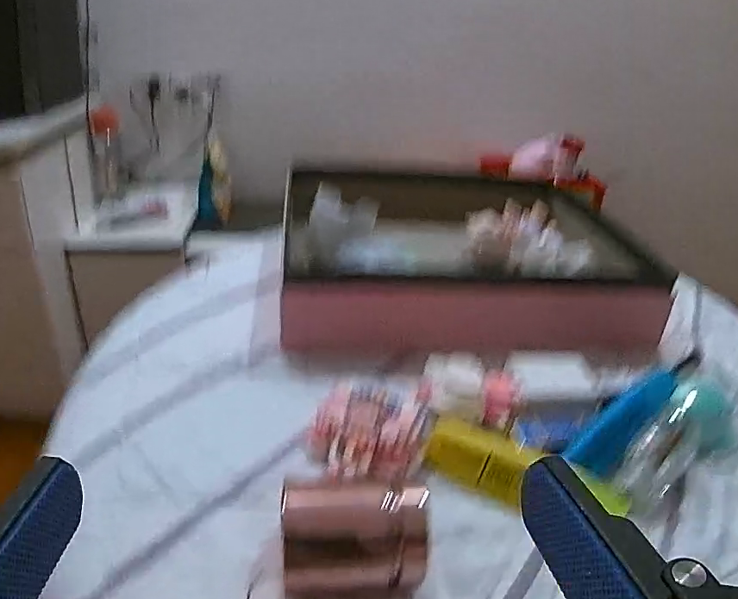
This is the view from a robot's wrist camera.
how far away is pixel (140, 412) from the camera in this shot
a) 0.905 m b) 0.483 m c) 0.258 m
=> c
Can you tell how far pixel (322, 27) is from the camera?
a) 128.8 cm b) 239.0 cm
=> a
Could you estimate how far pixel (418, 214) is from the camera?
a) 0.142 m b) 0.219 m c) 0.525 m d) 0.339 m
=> c
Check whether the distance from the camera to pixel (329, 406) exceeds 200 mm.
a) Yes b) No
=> a
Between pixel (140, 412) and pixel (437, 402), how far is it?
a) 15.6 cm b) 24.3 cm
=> a
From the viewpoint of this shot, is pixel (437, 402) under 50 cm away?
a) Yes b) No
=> a
